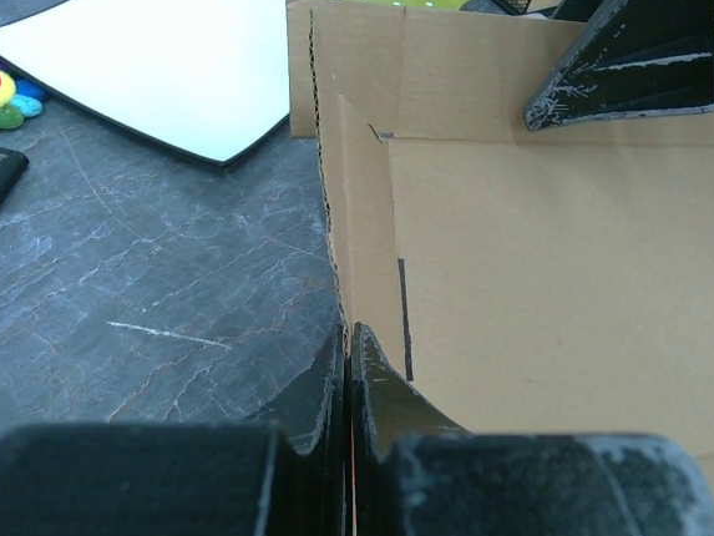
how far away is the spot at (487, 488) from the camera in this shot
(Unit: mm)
31

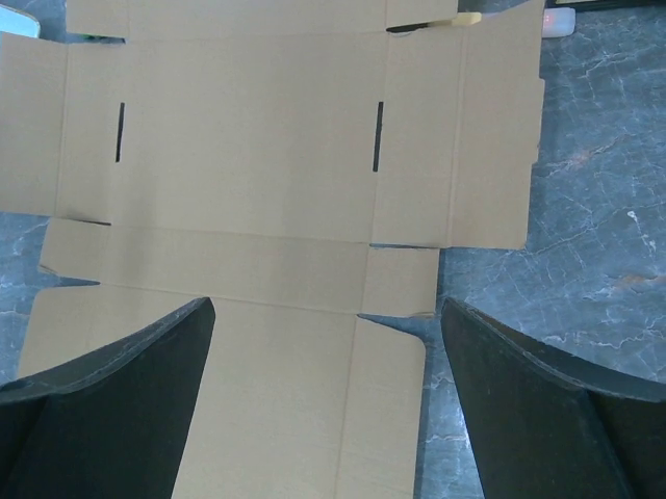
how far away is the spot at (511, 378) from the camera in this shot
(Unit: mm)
93

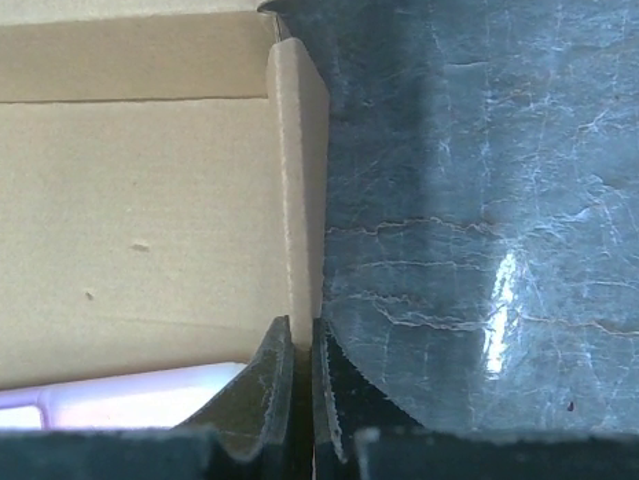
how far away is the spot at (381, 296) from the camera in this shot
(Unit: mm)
177

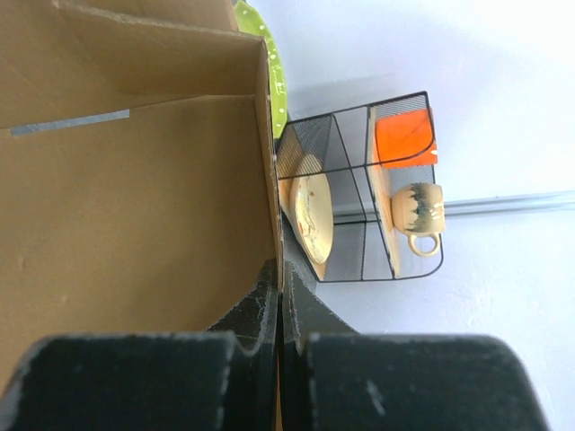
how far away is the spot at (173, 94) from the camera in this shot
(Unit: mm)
175

